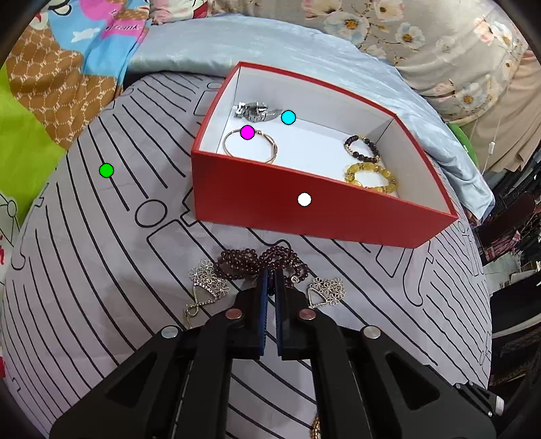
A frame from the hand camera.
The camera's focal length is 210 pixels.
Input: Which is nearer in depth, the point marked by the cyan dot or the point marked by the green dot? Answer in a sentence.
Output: Of the point marked by the green dot and the point marked by the cyan dot, the one nearer the lens is the point marked by the green dot.
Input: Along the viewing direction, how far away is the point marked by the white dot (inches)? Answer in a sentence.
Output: The estimated depth of the point marked by the white dot from the camera is 4.9 in.
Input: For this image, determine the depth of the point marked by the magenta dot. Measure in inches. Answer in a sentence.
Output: From the viewpoint of this photo, the point marked by the magenta dot is 8.5 in away.
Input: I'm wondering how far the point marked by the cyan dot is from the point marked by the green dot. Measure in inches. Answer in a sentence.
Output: Taking depth into account, the point marked by the green dot and the point marked by the cyan dot are 8.8 in apart.
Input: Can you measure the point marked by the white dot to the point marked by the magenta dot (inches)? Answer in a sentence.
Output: A straight line from the point marked by the white dot to the point marked by the magenta dot would be 5.3 in long.
